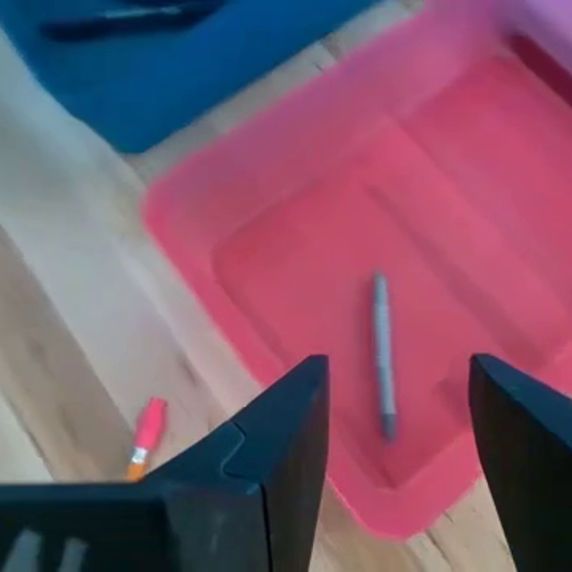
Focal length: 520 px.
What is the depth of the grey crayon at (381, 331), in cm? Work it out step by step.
Actual size ≈ 8.8 cm
Edges: (378, 272), (388, 440)
Size in the image = √((388 - 378)² + (440 - 272)²) = 168 px
Depth = focal length · actual size / size in the image = 520 · 8.8 / 168 = 27.2 cm
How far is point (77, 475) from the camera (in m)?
0.258
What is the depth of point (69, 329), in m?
0.280
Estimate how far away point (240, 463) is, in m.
0.062
